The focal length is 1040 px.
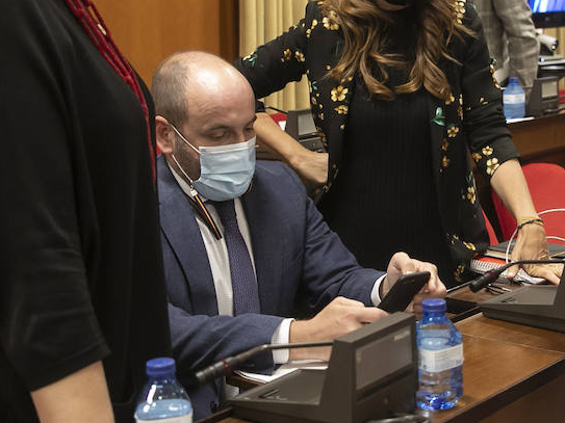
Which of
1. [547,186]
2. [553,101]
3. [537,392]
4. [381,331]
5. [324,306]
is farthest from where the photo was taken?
[553,101]

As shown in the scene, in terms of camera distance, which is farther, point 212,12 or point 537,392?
point 212,12

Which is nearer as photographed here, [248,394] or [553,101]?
[248,394]

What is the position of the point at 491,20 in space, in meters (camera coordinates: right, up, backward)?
(0.93, 0.86, -4.56)

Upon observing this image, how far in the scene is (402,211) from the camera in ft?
7.62

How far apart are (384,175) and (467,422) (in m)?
0.92

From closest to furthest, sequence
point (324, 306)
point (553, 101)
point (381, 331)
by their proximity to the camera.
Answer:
point (381, 331), point (324, 306), point (553, 101)

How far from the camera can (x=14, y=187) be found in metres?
1.05

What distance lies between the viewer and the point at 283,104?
525 cm

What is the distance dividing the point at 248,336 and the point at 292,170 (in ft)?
2.11

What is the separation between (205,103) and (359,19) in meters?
0.55

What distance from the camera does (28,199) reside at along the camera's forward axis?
1.06 metres

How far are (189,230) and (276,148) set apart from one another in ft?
2.09

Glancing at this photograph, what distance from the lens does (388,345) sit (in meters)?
1.37

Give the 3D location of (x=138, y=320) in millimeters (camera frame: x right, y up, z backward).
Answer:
(-169, -129, -1287)

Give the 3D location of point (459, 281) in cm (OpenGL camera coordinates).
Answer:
(40, -16, -235)

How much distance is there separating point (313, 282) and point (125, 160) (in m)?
0.95

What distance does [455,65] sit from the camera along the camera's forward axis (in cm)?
232

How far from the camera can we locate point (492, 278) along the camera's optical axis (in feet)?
6.73

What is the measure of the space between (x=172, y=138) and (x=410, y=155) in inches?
23.5

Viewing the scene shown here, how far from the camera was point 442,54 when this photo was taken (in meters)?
2.30

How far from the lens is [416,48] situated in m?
2.31

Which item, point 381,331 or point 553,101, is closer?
point 381,331
